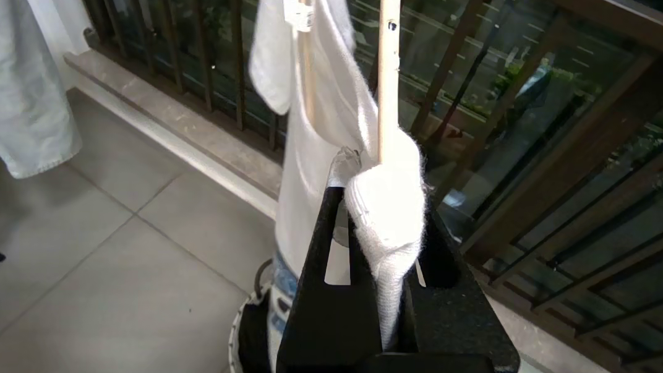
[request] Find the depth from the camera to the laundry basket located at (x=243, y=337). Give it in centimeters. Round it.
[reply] 93cm
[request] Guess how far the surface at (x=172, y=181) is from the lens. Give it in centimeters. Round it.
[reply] 158cm
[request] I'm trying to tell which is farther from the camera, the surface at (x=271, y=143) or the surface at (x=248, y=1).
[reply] the surface at (x=271, y=143)
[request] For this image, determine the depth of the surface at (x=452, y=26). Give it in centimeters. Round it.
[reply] 70cm
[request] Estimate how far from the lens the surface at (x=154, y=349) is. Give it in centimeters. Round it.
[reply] 121cm
